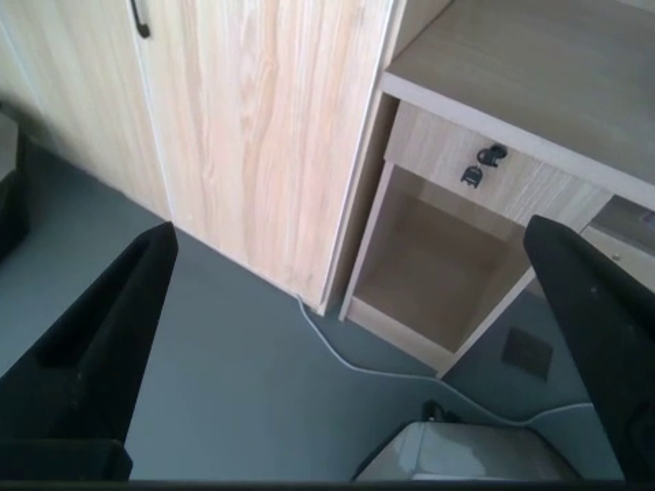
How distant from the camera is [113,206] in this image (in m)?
1.237

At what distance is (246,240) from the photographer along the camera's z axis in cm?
102.6

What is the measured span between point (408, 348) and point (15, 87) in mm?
1163

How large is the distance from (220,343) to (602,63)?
910 millimetres

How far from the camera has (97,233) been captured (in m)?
1.179

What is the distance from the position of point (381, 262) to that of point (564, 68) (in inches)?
22.51

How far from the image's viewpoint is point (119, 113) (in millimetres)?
944

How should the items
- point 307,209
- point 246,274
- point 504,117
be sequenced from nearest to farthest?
point 504,117, point 307,209, point 246,274

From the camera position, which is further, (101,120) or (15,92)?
(15,92)

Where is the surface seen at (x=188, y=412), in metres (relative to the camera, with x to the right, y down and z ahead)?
(-0.300, 0.362, 0.954)

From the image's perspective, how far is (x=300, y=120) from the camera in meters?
0.718

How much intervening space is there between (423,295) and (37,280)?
94.4 cm

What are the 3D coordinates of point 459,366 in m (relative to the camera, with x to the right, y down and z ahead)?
(0.319, 0.296, 1.114)

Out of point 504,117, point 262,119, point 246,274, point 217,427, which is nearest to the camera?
point 504,117

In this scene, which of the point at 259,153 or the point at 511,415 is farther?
the point at 511,415

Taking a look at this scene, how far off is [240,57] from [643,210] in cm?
61.7

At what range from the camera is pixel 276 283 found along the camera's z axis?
1.084 m

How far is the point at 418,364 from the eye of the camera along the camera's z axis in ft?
3.616

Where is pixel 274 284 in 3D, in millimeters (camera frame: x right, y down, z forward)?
(-139, 102, 1169)

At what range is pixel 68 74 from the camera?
3.088ft

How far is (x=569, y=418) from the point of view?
3.503 ft

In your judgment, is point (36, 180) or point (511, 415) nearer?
point (511, 415)

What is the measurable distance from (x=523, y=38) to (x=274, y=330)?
785 millimetres
